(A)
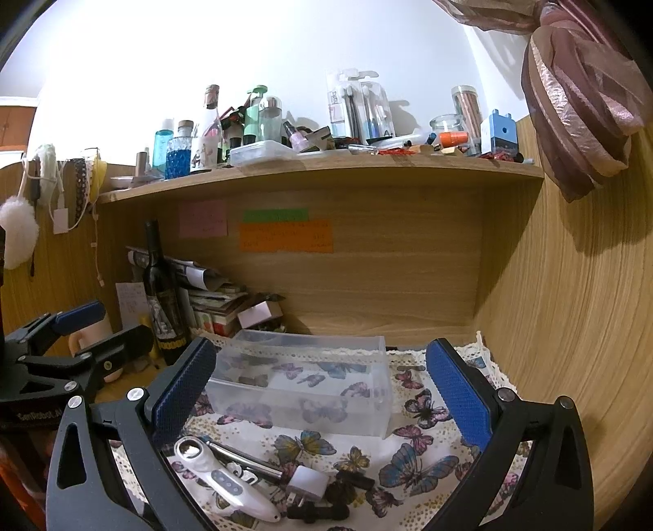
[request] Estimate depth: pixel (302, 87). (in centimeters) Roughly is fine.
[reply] 45 cm.
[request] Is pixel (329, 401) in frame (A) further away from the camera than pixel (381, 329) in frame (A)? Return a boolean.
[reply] False
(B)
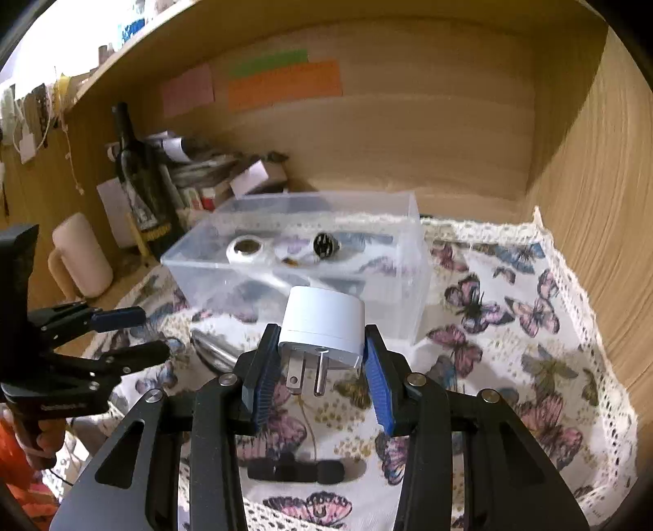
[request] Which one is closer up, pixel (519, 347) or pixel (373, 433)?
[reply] Pixel (373, 433).
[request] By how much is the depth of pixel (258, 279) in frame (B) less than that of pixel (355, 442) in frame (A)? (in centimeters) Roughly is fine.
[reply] 6 cm.
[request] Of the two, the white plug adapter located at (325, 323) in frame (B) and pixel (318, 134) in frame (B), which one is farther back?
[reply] Pixel (318, 134) in frame (B).
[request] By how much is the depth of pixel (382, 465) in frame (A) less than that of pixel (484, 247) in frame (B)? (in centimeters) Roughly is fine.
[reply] 7 cm.
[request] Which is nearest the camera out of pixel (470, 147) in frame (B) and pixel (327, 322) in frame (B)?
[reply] Pixel (327, 322) in frame (B).
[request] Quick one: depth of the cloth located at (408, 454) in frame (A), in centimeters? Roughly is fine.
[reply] 23 cm.
